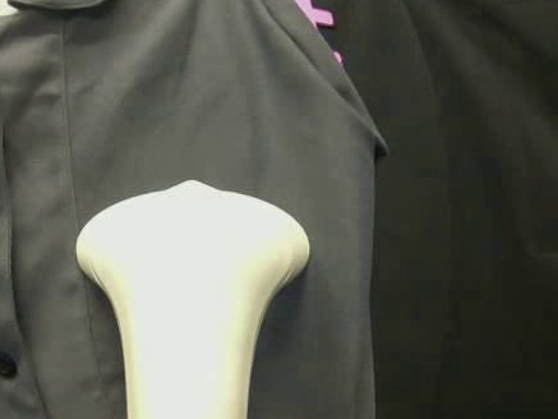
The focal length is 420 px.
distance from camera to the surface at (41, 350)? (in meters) 0.201 m
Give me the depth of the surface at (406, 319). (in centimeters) 112.0 cm
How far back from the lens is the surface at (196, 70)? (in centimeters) 26.4 cm
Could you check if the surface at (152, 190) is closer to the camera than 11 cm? no
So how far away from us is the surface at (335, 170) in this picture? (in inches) 9.6 in
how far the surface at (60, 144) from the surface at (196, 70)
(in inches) 4.1 in
